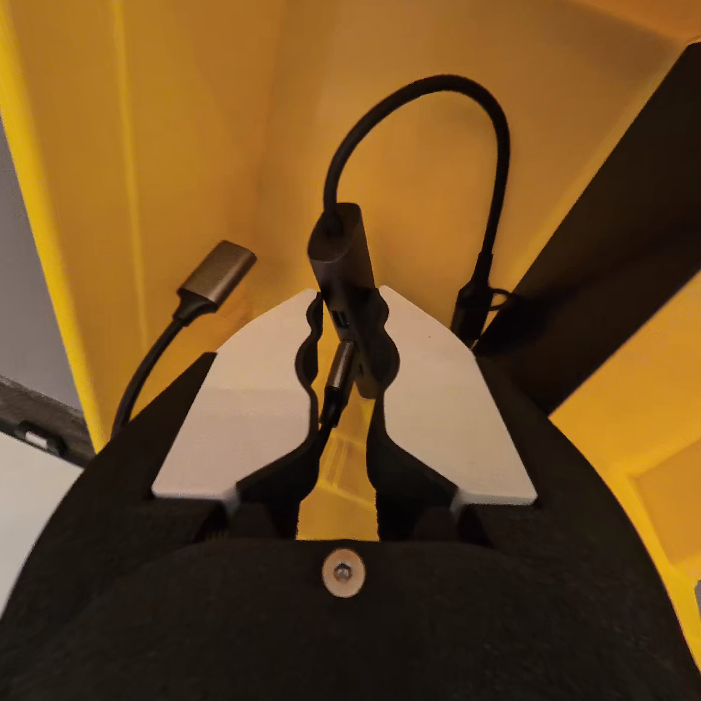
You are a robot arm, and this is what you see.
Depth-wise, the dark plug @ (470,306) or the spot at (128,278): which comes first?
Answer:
That would be the spot at (128,278).
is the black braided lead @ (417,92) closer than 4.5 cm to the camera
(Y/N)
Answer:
N
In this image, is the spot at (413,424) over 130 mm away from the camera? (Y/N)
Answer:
N
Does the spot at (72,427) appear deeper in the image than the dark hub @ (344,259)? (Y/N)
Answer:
Y
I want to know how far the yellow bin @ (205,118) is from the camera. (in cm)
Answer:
It's about 11.2 cm away.
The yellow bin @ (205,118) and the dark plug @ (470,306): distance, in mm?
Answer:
About 135 mm, straight-line.
